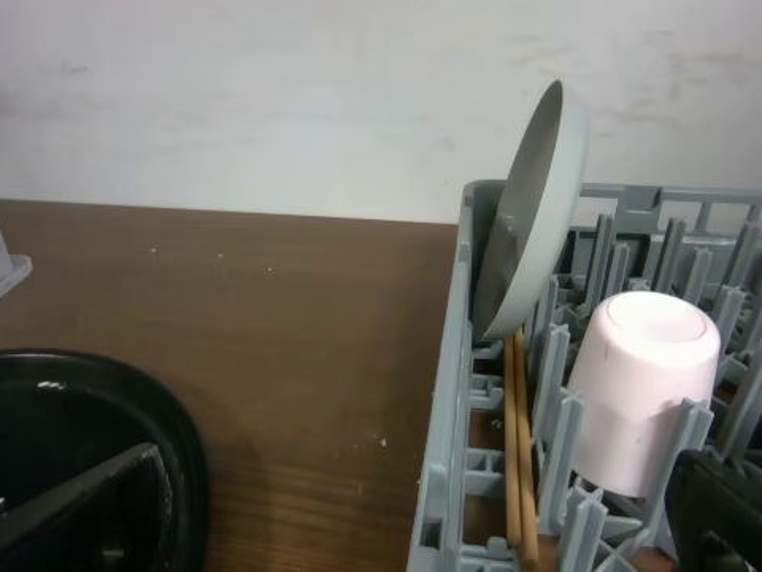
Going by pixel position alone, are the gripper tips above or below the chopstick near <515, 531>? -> In the photo, the gripper tips are above the chopstick near <515, 531>.
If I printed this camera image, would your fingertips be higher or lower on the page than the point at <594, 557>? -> The fingertips are higher in the camera image.
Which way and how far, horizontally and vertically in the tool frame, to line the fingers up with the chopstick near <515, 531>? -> Move the gripper 4.9 centimeters right and 13.5 centimeters down.
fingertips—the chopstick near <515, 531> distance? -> I estimate 17.5 centimeters.
